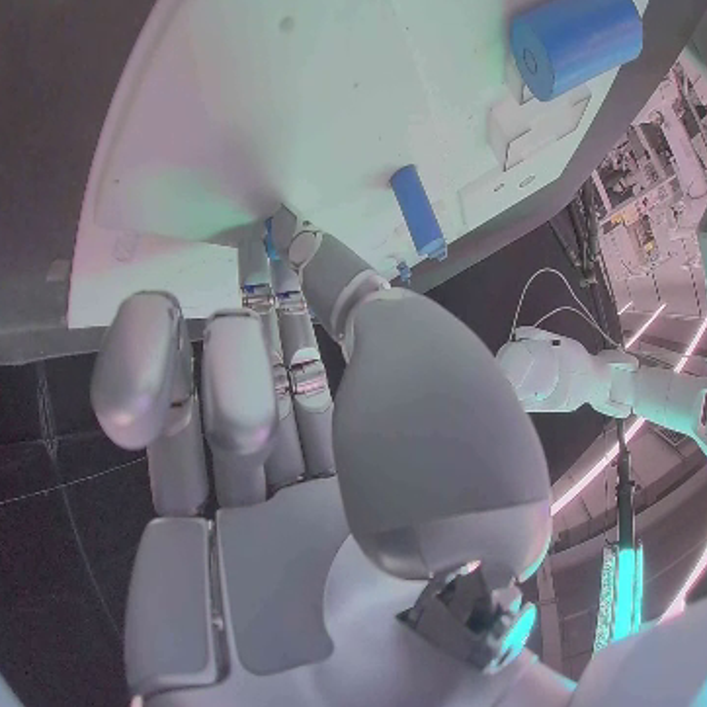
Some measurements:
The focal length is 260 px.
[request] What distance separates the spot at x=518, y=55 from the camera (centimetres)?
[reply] 7.2
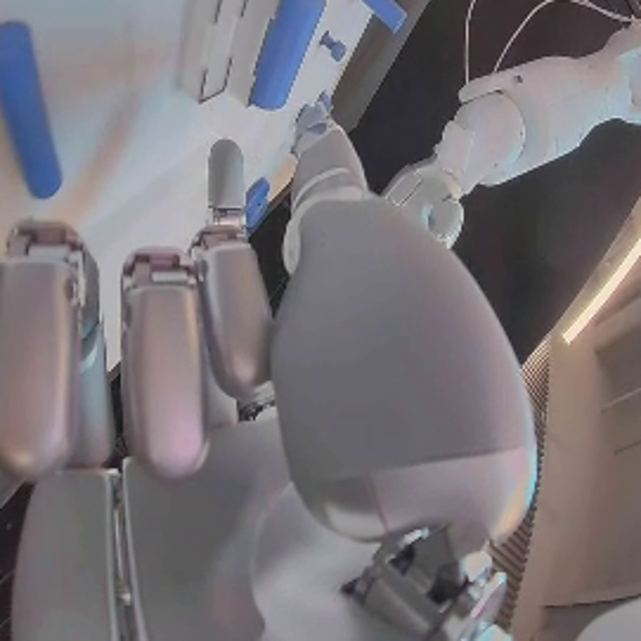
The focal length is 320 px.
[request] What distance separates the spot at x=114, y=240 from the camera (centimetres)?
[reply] 16.1
